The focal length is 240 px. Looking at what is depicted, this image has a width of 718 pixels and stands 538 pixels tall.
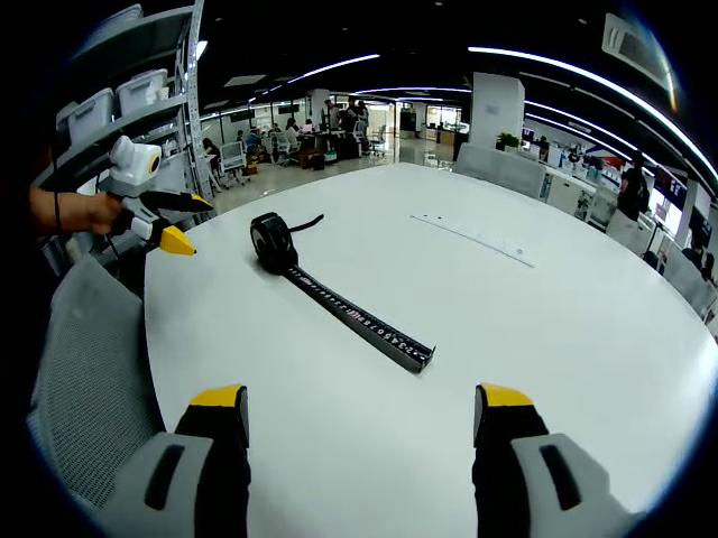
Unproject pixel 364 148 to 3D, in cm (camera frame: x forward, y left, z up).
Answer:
(507.0, -3.4, 307.0)

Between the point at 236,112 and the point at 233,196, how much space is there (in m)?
3.619

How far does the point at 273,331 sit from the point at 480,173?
3.528ft

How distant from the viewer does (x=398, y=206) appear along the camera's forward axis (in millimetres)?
582

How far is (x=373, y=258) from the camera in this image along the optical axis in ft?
1.286

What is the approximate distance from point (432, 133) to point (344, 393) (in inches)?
255.04

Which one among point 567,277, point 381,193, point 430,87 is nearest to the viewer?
point 567,277

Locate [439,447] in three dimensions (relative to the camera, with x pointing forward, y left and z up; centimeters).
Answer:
(16.0, -6.7, -14.8)

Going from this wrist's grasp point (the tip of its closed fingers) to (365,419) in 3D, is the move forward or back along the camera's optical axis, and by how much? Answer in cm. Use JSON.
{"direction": "forward", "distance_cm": 6.1}

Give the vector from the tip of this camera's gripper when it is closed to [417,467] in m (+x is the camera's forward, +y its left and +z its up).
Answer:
(0.021, -0.042, -0.097)

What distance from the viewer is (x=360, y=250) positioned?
0.413m

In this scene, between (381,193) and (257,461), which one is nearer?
(257,461)

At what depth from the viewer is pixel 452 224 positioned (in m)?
0.498

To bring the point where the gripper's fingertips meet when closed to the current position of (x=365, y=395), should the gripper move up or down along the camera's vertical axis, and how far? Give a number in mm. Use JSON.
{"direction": "down", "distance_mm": 51}

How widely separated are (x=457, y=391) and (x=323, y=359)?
0.469 feet

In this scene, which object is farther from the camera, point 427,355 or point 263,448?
point 427,355

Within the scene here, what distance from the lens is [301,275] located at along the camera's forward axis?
0.349 m

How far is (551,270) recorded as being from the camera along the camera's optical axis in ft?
1.187

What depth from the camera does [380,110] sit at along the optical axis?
506.1cm

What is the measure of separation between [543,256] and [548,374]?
0.310 metres

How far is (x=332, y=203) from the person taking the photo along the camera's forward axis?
0.611 m

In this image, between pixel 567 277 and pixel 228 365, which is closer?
pixel 228 365

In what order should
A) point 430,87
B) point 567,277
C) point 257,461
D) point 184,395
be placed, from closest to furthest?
point 257,461
point 184,395
point 567,277
point 430,87

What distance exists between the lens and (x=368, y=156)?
197.01 inches

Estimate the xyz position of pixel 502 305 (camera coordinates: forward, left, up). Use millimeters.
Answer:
(297, -200, -40)

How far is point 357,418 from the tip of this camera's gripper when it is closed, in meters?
0.092

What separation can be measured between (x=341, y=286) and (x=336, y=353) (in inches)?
4.50
